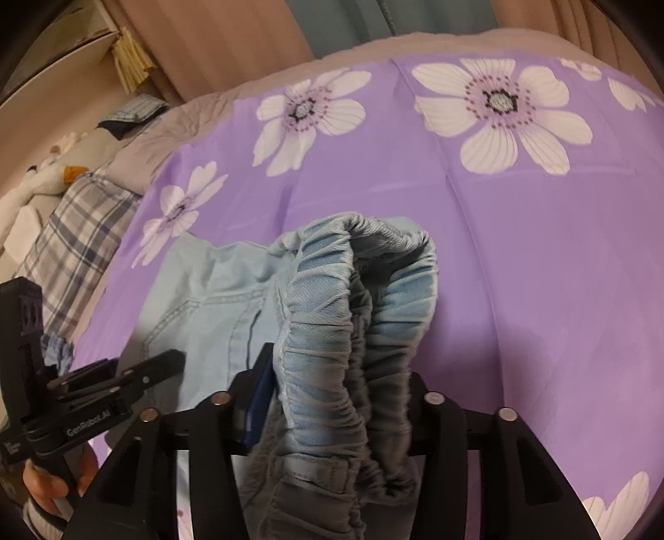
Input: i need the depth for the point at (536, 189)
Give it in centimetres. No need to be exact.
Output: Around 15 cm.
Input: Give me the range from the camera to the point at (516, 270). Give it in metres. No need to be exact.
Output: Around 0.13 m.
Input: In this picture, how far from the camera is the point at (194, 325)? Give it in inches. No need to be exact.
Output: Around 7 in.
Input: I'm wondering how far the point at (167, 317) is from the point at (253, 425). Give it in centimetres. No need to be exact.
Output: Around 15 cm.
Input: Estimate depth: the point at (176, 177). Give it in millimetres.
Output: Around 484 mm.
